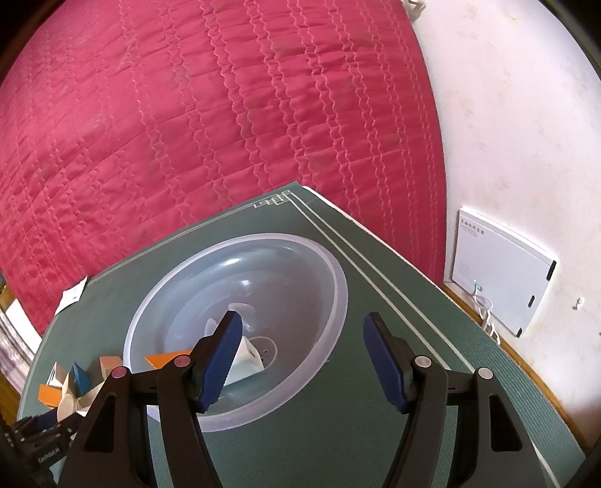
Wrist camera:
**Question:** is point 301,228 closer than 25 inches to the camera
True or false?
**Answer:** True.

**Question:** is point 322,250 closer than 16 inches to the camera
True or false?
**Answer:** True.

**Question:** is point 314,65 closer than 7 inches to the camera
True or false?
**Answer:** False.

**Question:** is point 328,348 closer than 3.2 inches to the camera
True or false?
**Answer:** False.

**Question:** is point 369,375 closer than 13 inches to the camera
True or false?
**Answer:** True.

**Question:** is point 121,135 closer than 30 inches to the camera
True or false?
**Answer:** True.

